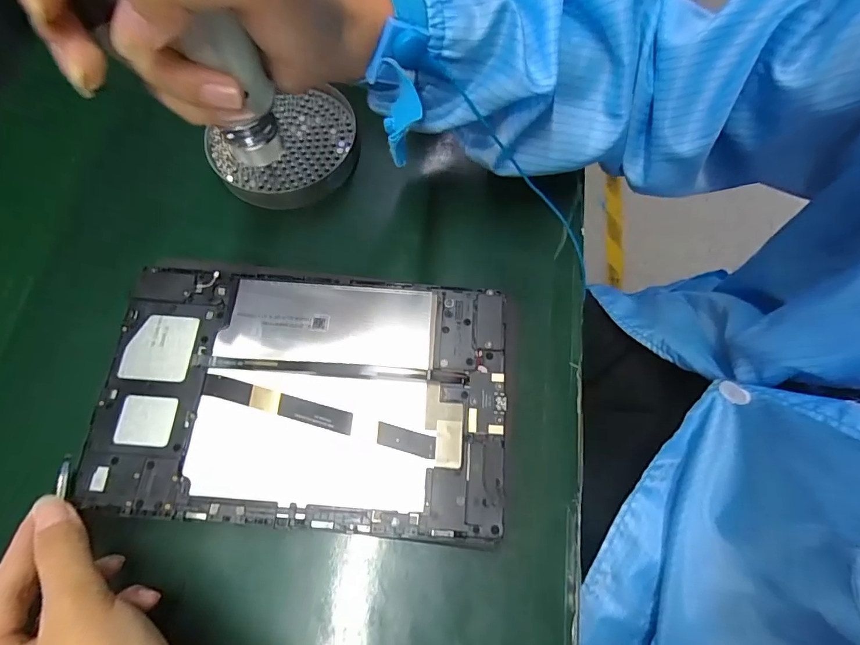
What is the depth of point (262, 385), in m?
0.269
